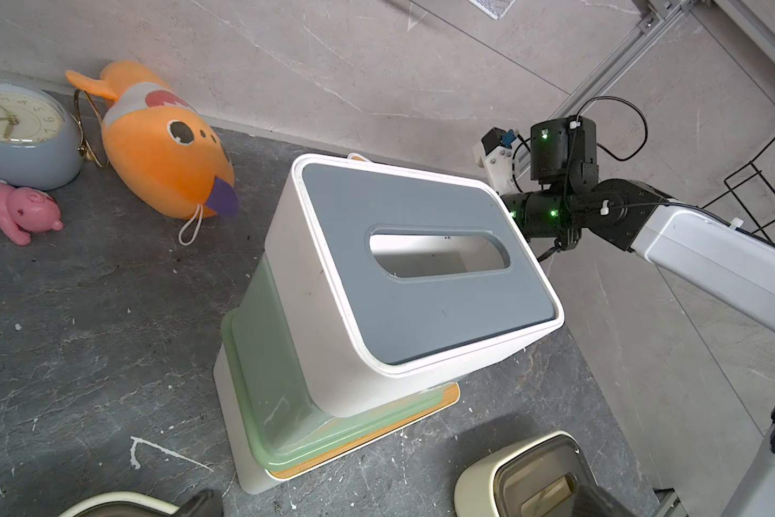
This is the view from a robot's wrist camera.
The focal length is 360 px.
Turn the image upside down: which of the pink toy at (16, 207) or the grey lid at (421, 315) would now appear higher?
the grey lid
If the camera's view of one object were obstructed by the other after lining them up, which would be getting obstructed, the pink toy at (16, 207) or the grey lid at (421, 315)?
the pink toy
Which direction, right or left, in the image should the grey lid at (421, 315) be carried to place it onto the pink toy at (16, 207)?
left
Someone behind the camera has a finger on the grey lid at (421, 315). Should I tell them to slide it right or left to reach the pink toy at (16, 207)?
left
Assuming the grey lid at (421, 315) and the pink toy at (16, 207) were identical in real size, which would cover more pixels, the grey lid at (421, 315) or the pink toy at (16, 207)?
the grey lid
